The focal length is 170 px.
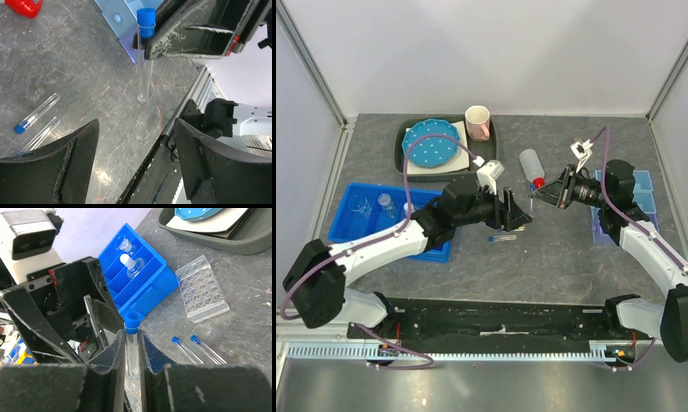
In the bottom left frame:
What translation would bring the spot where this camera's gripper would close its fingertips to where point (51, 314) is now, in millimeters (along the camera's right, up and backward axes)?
(-98, 16, -47)

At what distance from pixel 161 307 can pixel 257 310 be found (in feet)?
0.68

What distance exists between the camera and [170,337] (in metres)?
0.39

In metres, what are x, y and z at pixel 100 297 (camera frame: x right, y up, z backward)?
(-0.047, 0.017, -0.222)

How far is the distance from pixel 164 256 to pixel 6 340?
4.452 feet

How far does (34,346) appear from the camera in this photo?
0.607 ft

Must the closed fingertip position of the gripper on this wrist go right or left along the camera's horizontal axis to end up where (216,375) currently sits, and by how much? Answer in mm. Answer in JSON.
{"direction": "right", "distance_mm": 18}

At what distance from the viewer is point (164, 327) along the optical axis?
409 mm

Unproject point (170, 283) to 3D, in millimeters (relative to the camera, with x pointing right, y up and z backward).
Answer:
(87, 66, -413)

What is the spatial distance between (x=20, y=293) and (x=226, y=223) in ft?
1.32

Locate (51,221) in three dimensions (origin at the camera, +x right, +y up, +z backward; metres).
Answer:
(-0.082, 0.088, -0.161)

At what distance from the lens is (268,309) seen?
0.910 ft

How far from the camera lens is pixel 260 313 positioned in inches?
11.11

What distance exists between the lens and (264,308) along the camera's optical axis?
0.28 metres

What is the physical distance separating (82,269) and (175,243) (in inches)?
14.89

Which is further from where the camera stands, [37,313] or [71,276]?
[71,276]

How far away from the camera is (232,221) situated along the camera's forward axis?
0.35m

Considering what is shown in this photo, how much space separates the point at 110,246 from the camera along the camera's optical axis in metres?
0.63

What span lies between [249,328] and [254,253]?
151 mm

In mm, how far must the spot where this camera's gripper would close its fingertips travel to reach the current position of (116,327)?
86

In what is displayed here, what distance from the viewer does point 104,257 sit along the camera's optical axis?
0.65 meters

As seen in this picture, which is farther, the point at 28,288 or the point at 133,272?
the point at 133,272

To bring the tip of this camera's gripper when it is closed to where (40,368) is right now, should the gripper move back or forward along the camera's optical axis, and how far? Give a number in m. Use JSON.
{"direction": "back", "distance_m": 0.115}

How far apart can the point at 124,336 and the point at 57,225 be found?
0.439 feet

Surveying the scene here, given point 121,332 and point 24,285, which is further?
point 24,285

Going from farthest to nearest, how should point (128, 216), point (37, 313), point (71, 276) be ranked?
1. point (128, 216)
2. point (71, 276)
3. point (37, 313)

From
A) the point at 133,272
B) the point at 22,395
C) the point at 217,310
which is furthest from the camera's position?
the point at 133,272
